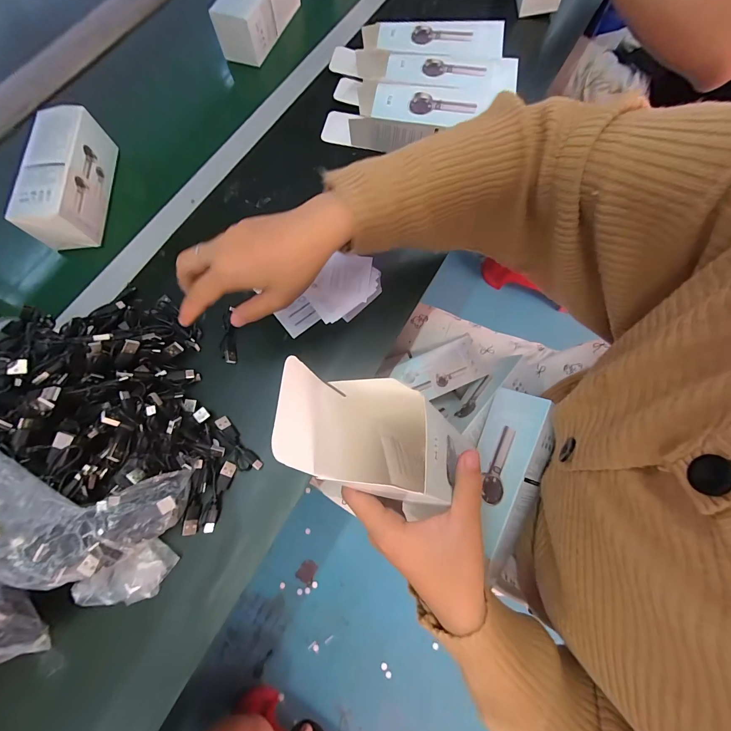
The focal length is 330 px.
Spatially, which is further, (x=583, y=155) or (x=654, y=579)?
(x=583, y=155)

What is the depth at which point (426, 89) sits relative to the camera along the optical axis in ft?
1.27

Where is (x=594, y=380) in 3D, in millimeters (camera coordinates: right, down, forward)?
(186, 11, 270)

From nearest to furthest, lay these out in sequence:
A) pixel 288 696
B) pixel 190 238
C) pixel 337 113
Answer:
pixel 190 238, pixel 337 113, pixel 288 696

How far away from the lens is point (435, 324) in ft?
1.64

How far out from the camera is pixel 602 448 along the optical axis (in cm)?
24.7

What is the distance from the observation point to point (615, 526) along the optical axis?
0.22 m

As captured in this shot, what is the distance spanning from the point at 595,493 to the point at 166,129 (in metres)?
0.67

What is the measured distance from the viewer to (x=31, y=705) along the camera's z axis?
0.937 feet

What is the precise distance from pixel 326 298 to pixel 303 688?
1.08m

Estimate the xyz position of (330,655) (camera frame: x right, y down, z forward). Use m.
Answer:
(-0.094, 0.776, 0.909)

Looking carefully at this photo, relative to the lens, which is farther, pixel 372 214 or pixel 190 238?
pixel 190 238

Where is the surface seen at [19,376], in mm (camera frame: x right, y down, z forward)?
(-300, 9, 283)

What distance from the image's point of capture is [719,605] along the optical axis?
0.17 meters

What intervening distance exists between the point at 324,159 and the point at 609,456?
456mm

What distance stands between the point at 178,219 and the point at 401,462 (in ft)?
1.31

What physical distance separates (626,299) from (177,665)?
0.51 meters

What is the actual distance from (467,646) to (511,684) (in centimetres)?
4.2

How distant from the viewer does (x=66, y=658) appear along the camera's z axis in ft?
0.97

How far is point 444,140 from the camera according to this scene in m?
0.27

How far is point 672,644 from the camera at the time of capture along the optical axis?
181mm

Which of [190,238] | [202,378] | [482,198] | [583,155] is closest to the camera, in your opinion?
[583,155]

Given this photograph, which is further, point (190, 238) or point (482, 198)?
point (190, 238)
